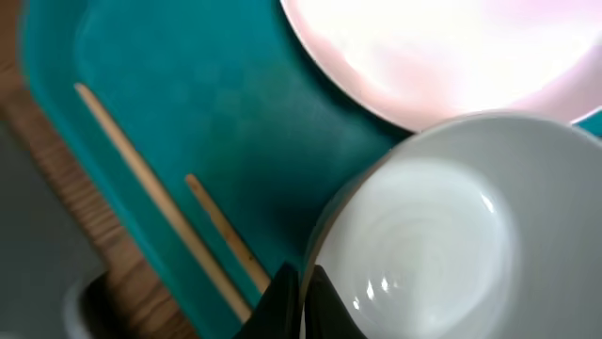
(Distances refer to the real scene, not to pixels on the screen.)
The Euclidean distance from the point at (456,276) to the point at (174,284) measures 13.1 centimetres.
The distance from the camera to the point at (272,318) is 6.1 centimetres.
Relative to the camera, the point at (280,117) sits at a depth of 15.3 centimetres.
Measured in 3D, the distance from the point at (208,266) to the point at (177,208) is 3.3 centimetres.
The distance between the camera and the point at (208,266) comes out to 15.2 centimetres.
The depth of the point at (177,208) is 15.4 centimetres.
